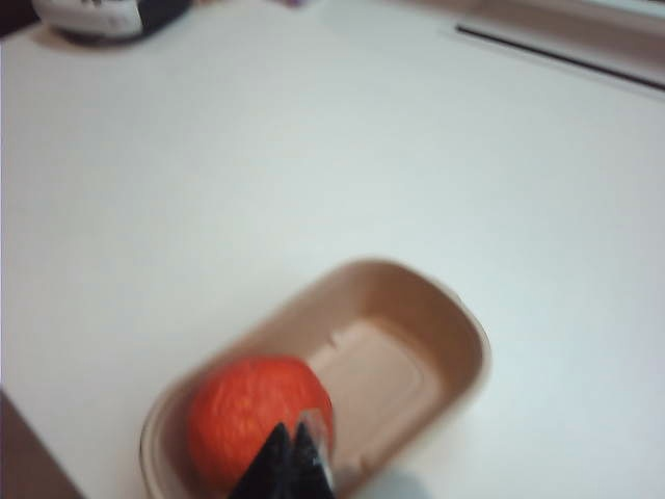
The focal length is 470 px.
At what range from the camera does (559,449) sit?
26.5 centimetres

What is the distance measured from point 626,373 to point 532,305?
66 mm

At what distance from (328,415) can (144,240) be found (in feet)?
0.77

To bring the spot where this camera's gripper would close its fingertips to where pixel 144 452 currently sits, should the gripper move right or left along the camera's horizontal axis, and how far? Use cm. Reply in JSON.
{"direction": "left", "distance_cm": 8.8}

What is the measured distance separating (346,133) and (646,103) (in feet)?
0.92

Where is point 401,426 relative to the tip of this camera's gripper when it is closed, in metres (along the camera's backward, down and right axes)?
(-0.182, 0.068, 0.046)

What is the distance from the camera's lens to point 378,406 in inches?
11.36

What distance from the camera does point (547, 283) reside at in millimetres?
331

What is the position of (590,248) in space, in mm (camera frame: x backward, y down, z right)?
(-346, 1, 184)

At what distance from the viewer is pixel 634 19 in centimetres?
53.9

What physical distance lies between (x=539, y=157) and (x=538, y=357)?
0.628 feet

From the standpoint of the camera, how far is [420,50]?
54.1 centimetres

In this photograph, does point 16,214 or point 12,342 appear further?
point 16,214

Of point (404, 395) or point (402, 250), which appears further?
point (402, 250)

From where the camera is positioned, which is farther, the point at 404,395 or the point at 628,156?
the point at 628,156

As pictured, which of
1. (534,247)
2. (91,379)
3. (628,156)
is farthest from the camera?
(628,156)

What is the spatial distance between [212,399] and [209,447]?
0.02 metres

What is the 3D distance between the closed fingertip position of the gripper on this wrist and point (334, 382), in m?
0.21

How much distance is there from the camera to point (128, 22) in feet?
1.93

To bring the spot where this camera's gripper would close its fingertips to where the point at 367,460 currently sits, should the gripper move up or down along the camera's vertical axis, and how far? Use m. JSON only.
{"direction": "down", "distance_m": 0.083}

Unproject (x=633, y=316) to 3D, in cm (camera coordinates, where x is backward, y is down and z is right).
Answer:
(-31.0, 4.5, 19.2)

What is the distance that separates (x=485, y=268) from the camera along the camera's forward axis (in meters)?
0.34

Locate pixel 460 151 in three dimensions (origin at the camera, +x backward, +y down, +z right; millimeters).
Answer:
(-427, -87, 110)

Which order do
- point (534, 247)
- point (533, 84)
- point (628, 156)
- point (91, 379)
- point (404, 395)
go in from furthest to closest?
point (533, 84)
point (628, 156)
point (534, 247)
point (91, 379)
point (404, 395)

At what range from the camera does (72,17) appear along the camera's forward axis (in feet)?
1.93

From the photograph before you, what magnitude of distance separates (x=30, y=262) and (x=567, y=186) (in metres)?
0.45

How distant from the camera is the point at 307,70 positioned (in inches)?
21.21
